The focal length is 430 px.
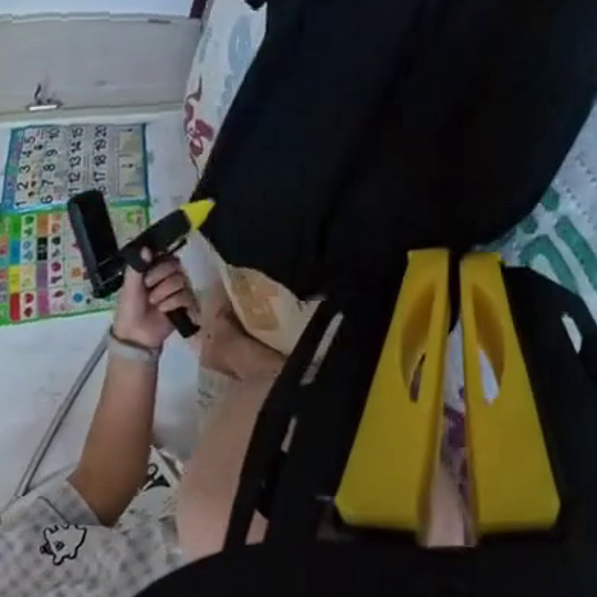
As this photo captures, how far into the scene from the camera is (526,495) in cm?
5.5

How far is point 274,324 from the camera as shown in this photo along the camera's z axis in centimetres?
62.7

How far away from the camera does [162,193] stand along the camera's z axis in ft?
7.369

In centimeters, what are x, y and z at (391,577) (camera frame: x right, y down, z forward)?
(0.9, 3.6, 4.9)

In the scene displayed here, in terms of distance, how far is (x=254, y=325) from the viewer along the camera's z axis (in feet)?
2.229

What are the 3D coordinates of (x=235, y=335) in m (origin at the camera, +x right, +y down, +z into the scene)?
(-0.104, 0.059, 0.719)

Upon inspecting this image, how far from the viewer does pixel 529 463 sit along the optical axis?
0.192 feet

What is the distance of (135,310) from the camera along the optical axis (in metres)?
0.480

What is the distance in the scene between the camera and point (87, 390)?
1.711 metres

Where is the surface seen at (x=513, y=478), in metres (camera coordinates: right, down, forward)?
(0.032, 0.029, 0.058)

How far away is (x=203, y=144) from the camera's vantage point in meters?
0.779

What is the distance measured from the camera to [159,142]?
2367 mm
